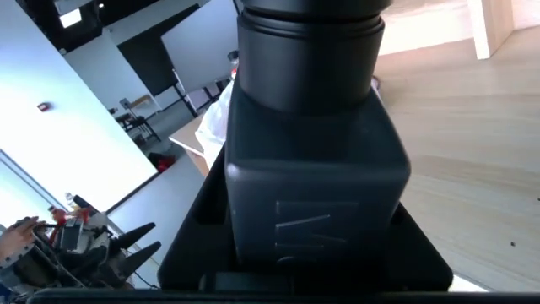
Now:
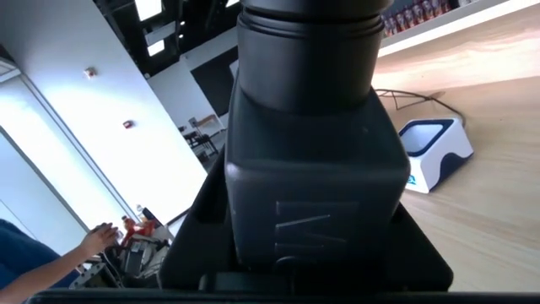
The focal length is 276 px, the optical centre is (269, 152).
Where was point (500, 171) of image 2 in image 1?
[401, 122]
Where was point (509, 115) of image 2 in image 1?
[410, 77]
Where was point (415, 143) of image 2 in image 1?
hidden
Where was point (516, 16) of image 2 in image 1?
out of view
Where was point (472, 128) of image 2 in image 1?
[386, 90]
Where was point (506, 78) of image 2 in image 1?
[410, 47]
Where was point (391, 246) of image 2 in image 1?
on the gripper
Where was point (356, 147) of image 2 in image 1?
on the gripper
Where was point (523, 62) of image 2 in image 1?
[421, 33]
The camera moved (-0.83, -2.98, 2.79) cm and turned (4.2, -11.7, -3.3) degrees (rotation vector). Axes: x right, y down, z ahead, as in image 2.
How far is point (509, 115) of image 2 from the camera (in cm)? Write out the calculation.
In image 1: (410, 77)
Lens distortion: small
Corrected for the turn = (410, 77) rotated by (-4.2, 11.7, 3.3) degrees = (491, 100)
Disparity in x = 491 − 509 = -18 px
Pixels from centre = 491 − 269 = 222 px
Depth = (focal length × move right − pixels from centre × move ahead) / disparity = (276 × (-0.83) − 222 × 2.79) / (-18) = (-229.08 − 619.38) / (-18) = -848.46 / (-18) = 47.1 cm
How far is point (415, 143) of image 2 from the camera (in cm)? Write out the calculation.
In image 1: hidden, so can't triangulate
Depth by eye ≈ 43.7 cm
